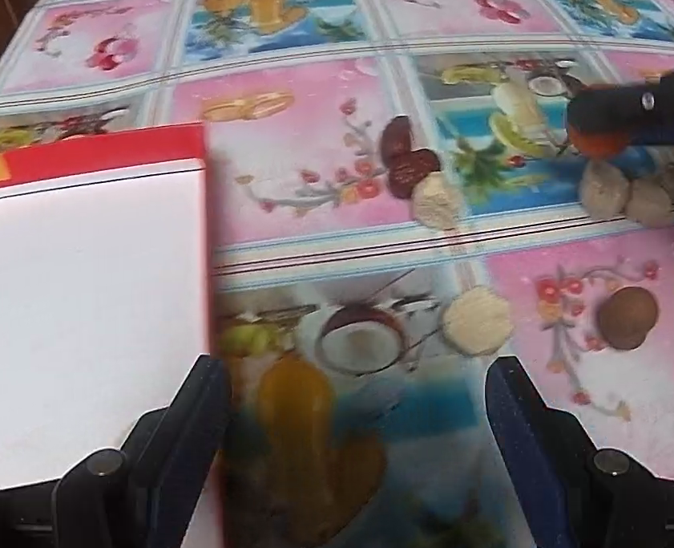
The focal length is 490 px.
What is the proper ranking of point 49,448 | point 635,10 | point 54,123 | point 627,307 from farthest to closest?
point 635,10
point 54,123
point 627,307
point 49,448

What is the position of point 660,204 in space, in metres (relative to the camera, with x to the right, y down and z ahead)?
(0.157, -0.031, 0.202)

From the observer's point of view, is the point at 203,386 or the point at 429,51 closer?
the point at 203,386

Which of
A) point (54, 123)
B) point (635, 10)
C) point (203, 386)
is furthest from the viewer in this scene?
point (635, 10)

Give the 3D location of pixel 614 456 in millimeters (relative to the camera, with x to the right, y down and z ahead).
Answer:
(49, 34, 74)

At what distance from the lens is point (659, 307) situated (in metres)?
0.188

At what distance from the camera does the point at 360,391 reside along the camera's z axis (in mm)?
179

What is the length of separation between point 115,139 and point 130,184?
25 millimetres

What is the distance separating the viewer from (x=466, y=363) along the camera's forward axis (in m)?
0.183

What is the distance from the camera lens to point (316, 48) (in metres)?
0.293

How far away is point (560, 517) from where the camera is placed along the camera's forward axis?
0.069 metres

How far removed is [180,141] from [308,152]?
6.5cm

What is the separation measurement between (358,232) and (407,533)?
0.417ft

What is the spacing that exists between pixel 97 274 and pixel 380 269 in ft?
0.409

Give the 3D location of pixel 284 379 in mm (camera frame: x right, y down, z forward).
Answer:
(-20, 40, 183)

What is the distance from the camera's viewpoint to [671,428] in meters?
0.160

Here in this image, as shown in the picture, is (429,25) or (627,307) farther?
(429,25)

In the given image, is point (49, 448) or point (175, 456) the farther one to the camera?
point (49, 448)

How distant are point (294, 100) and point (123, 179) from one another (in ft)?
0.342

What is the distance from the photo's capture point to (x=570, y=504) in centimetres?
6.9

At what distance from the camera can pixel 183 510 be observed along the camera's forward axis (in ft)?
0.267

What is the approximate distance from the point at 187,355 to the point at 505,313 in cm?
12.7

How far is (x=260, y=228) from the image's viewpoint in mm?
221
